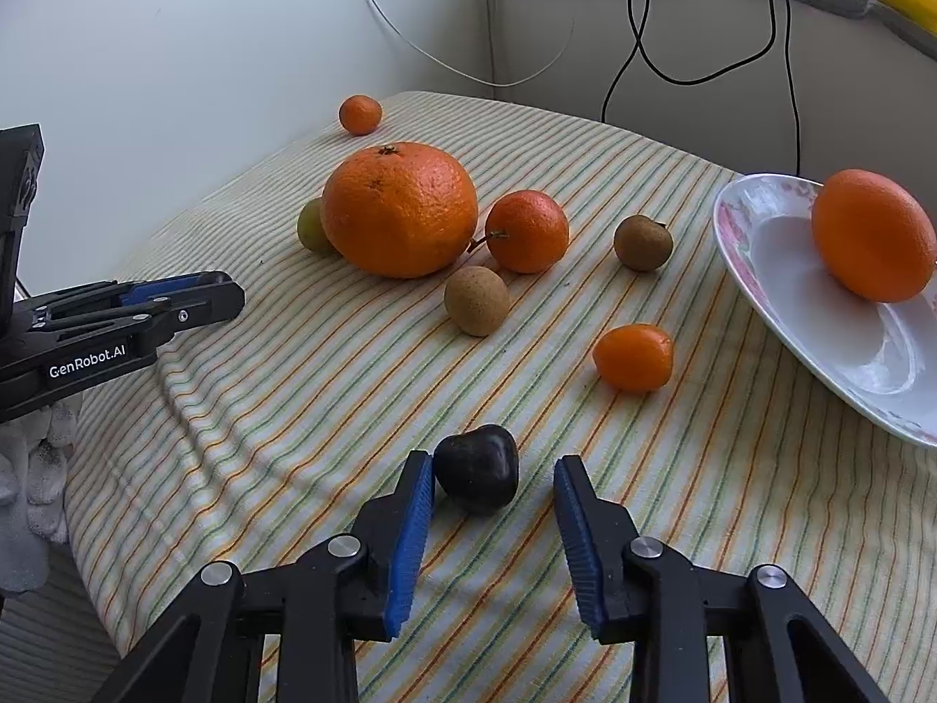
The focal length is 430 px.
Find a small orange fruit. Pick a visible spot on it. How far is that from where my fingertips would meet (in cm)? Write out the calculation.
Where the fingertips would meet: at (493, 477), depth ≈ 12.9 cm
Small orange fruit: at (631, 356), depth ≈ 13.8 cm
Forward = object depth − fingertip depth = 13.8 − 12.9 = 0.9 cm
Right of the fingertips ≈ 4.6 cm
Down from the fingertips ≈ -3.8 cm
Distance = √(forward² + right² + down²) = √(0.9² + 4.6² + (-3.8)²) = 6.0 cm
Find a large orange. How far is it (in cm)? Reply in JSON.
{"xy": [399, 211], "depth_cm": 16.2}
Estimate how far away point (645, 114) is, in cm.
42.5
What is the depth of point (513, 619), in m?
0.101
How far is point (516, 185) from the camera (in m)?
0.244
